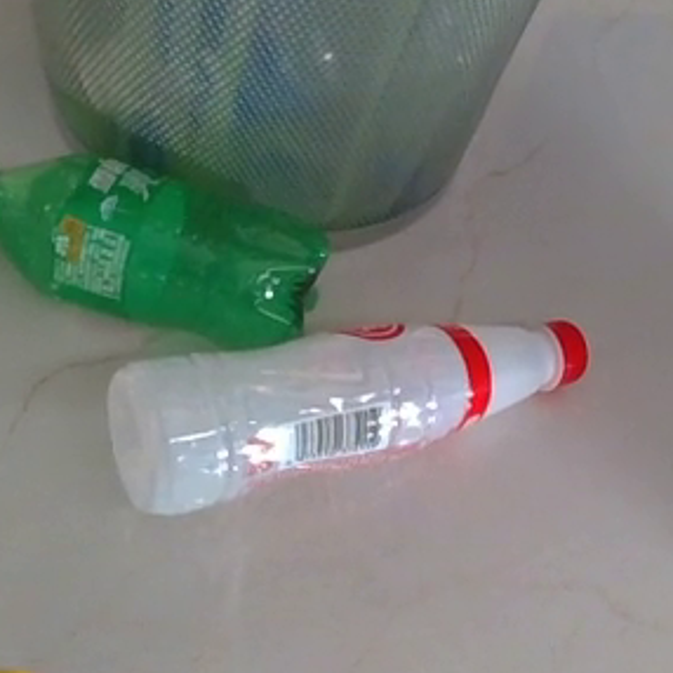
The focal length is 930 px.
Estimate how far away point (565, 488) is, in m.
0.407
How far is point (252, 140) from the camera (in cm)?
36.4
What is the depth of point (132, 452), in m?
0.318
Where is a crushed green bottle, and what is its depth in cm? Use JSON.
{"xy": [137, 245], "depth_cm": 35.2}
